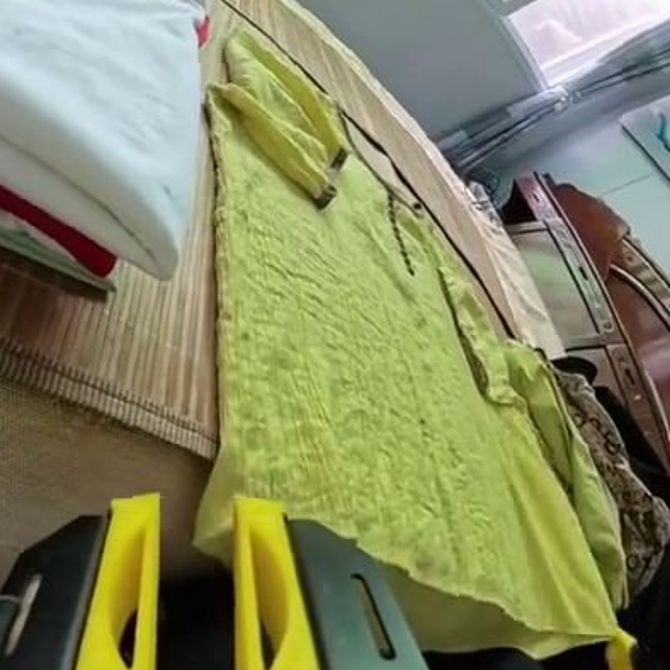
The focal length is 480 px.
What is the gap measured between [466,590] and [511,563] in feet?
0.61

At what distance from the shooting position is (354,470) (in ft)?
1.22

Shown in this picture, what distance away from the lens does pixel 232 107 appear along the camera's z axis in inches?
21.15

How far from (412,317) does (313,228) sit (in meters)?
0.23

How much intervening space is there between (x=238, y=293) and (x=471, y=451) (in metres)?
0.43

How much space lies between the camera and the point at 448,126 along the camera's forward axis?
10.798 feet

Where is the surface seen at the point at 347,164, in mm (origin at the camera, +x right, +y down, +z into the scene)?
(32, -286, 822)

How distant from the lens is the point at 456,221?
169.0 centimetres

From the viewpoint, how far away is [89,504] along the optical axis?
0.721ft

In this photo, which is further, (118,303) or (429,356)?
(429,356)

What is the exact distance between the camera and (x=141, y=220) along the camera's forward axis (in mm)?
208

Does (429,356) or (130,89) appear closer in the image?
(130,89)

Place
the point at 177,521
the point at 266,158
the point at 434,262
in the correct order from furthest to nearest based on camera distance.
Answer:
the point at 434,262 > the point at 266,158 > the point at 177,521

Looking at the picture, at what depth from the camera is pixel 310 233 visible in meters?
0.53

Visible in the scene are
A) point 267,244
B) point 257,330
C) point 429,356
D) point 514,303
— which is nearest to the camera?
point 257,330

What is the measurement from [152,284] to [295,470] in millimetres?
149

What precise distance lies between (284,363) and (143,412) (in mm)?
145

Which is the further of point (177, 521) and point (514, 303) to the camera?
point (514, 303)

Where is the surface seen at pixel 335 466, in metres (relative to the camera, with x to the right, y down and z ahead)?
(0.002, 0.094, 0.346)

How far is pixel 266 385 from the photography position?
324 mm

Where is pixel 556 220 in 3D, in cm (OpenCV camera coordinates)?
(126.7, -71.4, 273.6)

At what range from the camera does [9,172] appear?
16.5 centimetres

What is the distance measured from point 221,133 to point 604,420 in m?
1.30
